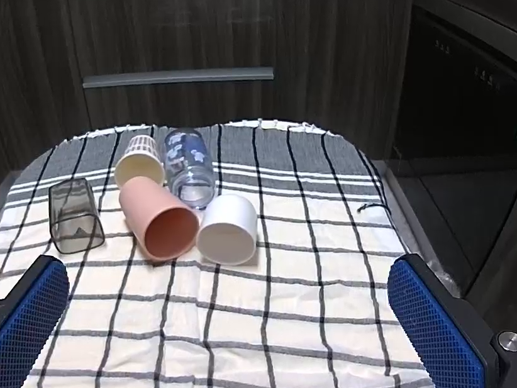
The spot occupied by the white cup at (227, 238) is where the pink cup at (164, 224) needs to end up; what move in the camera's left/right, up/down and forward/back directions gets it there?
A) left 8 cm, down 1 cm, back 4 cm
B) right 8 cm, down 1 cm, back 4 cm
B
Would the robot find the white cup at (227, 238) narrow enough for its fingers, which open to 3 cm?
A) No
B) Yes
A
